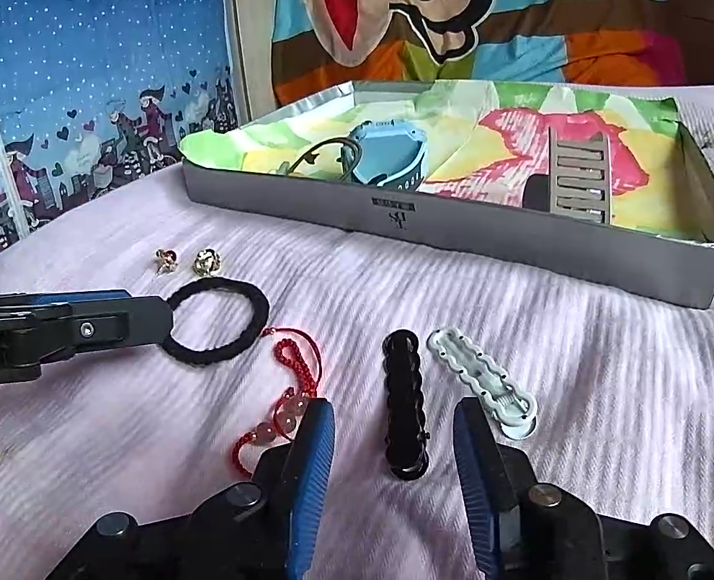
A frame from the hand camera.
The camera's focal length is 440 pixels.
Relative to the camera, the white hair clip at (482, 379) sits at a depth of 14.6 cm.
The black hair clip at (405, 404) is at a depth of 14.6 cm.
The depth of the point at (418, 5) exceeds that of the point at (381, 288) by 100.9 cm.
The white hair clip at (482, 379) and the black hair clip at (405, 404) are 2.8 cm apart.
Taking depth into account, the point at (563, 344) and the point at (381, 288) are 8.1 cm apart.
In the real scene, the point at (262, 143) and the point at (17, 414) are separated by 28.8 cm, point to point.
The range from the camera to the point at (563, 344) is 14.9 cm.
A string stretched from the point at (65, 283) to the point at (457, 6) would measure 143.1 cm.
